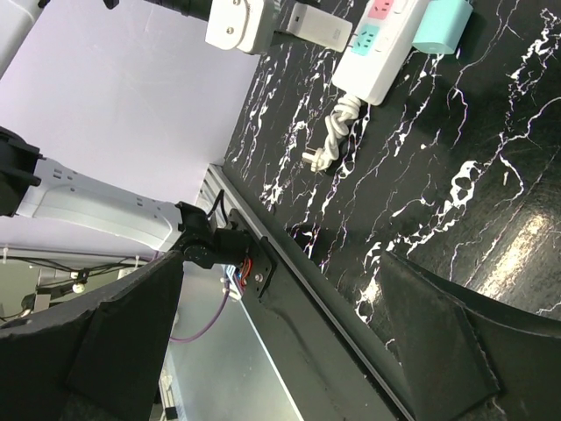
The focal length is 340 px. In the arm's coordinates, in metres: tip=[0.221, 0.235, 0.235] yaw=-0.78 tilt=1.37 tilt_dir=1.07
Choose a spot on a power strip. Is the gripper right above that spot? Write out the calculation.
Power strip: at (374, 56)
Spot straight below the gripper: (508, 293)
Gap right in the picture ≈ -0.065 m
Gap up in the picture ≈ 0.272 m
Picture right, in the arm's axes = (cos(yaw), sin(yaw)) = (cos(-0.78), sin(-0.78)) = (0.711, -0.703)
Picture up, in the arm's axes = (-sin(yaw), cos(yaw)) = (0.703, 0.711)
Move = gap right × picture right + gap up × picture up = -0.065 × (0.711, -0.703) + 0.272 × (0.703, 0.711) = (0.145, 0.239) m
Goal = tip + move = (0.221, 0.235) + (0.145, 0.239) = (0.366, 0.474) m
Length of the move = √(0.145² + 0.239²) = 0.280 m
Lined up (within 0.02 m)? 0.280 ≥ 0.02, so no
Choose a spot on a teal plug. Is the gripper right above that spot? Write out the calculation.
Teal plug: at (447, 17)
Spot straight below the gripper: (508, 293)
Gap right in the picture ≈ 0.018 m, ignoring height (the point only appears left of the landing spot because of the viewpoint)
Gap up in the picture ≈ 0.254 m
Picture right, in the arm's axes = (cos(yaw), sin(yaw)) = (cos(-0.78), sin(-0.78)) = (0.711, -0.703)
Picture up, in the arm's axes = (-sin(yaw), cos(yaw)) = (0.703, 0.711)
Move = gap right × picture right + gap up × picture up = 0.018 × (0.711, -0.703) + 0.254 × (0.703, 0.711) = (0.191, 0.168) m
Goal = tip + move = (0.221, 0.235) + (0.191, 0.168) = (0.412, 0.403) m
Length of the move = √(0.191² + 0.168²) = 0.254 m
Lined up (within 0.02 m)? 0.254 ≥ 0.02, so no
